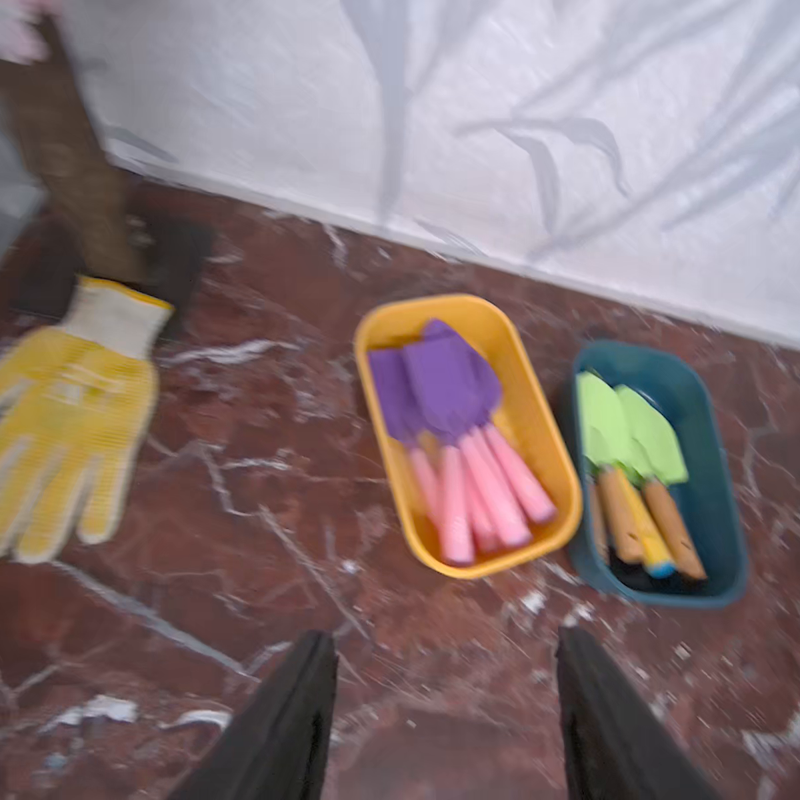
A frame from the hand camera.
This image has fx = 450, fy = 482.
how far left-right is the yellow glove at (43, 443) relative to the hand
No need to be exact. Don't use digits.
Left by three hundred twenty-seven millimetres.
What's the forward offset of the yellow glove at (43, 443) from the fingertips along the tool axis? No need to be exact. Don't use digits.
Two hundred forty-nine millimetres.
